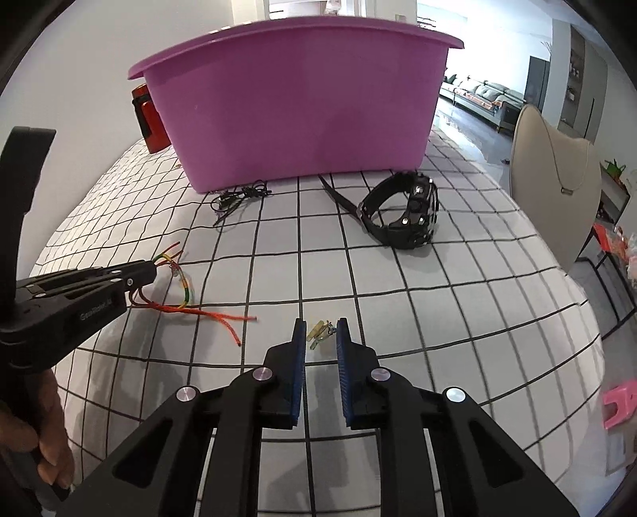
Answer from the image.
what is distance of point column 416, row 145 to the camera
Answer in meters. Point column 416, row 145 sits about 0.253 meters away.
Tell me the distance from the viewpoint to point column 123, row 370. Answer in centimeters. Roughly 13.4 centimeters.
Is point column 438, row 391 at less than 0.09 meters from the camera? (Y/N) N
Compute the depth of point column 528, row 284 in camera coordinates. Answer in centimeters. Maybe 16.7 centimeters.
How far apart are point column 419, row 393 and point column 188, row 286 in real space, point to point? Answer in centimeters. The distance is about 18.6 centimeters.
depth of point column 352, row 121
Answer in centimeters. Roughly 22.2 centimeters from the viewpoint.
